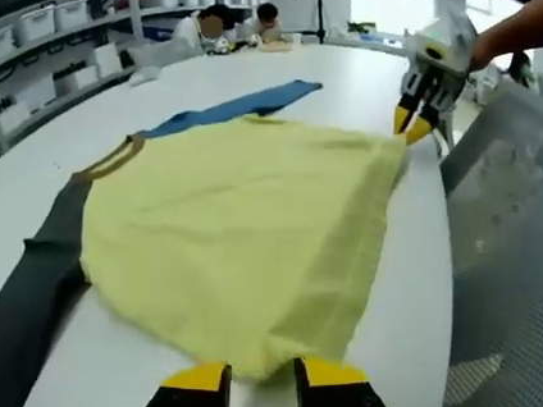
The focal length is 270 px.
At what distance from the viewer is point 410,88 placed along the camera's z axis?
32.0 cm

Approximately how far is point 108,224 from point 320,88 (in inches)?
21.82

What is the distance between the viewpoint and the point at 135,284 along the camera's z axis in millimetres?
191

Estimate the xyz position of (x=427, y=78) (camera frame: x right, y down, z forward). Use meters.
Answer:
(0.215, -0.181, 0.308)

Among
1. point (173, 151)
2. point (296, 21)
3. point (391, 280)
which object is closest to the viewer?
point (391, 280)

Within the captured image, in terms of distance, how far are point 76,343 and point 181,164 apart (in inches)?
9.69

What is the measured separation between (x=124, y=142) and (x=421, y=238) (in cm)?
45.2

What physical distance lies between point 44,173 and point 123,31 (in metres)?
2.968

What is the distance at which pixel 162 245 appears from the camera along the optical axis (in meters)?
0.226

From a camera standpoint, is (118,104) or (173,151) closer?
(173,151)

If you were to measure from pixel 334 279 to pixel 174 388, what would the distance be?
14.0 cm

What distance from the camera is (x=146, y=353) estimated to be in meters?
0.148

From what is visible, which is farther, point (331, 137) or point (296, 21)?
point (296, 21)

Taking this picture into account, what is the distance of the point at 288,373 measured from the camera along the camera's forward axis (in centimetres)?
13.8

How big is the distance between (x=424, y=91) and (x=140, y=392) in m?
0.453

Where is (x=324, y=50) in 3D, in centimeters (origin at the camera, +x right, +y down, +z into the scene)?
(30.4, -89.2, 137.8)

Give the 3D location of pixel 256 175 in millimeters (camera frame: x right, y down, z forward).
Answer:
(-16, -31, 306)

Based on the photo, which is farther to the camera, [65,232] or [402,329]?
[65,232]

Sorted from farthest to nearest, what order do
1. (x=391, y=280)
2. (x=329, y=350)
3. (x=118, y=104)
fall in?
(x=118, y=104)
(x=391, y=280)
(x=329, y=350)

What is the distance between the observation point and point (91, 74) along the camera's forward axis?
1799 millimetres

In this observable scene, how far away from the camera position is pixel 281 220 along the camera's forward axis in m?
0.246

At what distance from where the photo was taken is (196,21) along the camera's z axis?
5.131 feet

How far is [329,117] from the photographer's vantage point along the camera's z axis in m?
0.453
